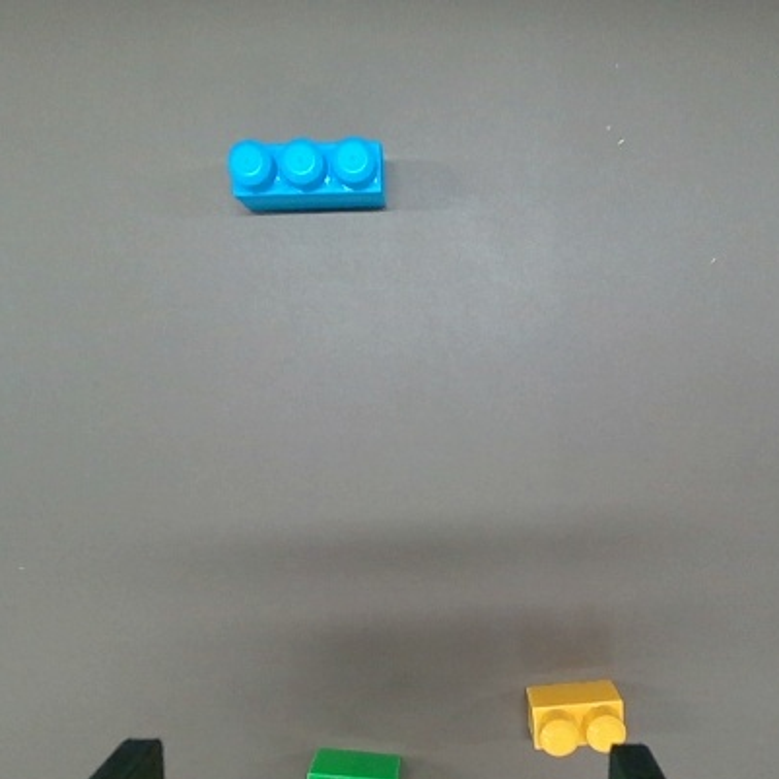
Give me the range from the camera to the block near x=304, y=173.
0.464 meters.
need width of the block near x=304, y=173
0.046 meters.
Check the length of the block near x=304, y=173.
0.094 meters.
